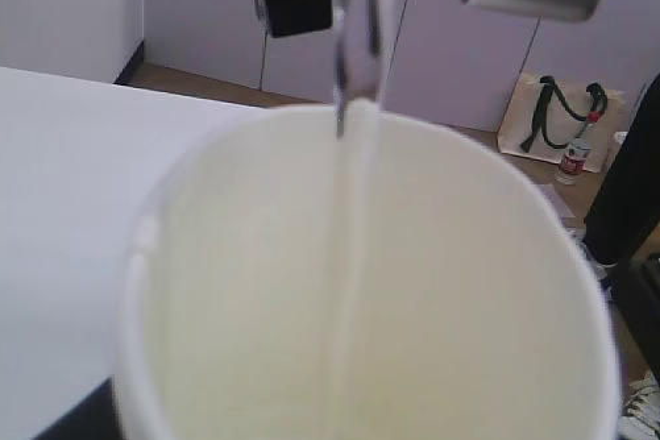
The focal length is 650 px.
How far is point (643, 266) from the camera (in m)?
0.343
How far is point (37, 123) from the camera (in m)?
0.419
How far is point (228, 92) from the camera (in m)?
2.040
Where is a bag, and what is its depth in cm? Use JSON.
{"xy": [547, 112], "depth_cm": 203.7}
